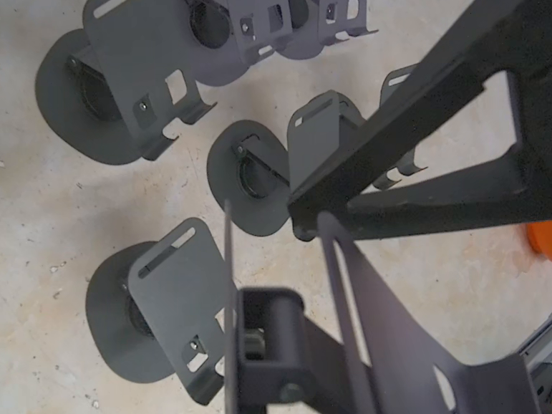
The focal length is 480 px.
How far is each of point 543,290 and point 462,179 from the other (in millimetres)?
550

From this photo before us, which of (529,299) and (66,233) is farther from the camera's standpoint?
(529,299)

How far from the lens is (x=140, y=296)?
23.3 centimetres

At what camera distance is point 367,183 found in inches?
5.26

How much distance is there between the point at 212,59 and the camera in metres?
0.37

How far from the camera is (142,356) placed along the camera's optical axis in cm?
28.9

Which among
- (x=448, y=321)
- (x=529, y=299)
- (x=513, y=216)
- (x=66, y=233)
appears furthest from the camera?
(x=529, y=299)

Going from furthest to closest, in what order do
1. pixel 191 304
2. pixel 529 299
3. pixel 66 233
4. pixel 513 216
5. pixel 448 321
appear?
pixel 529 299 → pixel 448 321 → pixel 66 233 → pixel 191 304 → pixel 513 216

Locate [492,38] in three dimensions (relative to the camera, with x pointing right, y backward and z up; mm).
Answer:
(44, -109, 32)

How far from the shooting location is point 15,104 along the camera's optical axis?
0.27 metres

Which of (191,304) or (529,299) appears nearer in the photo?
(191,304)

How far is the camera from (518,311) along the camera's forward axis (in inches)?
22.48

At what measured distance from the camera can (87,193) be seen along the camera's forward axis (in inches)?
11.37

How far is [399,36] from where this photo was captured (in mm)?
530

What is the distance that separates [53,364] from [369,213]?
0.21 meters

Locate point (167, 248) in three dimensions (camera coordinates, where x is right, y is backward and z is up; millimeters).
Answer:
(-57, -244, -21)

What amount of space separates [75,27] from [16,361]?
0.650 ft

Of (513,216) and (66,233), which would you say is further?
(66,233)

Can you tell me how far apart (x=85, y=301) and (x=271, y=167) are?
0.518 feet

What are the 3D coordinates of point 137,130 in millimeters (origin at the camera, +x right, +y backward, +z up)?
(-78, -265, 39)

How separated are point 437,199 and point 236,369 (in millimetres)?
78

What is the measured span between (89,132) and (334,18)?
21.2 centimetres

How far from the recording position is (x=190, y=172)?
0.34 m
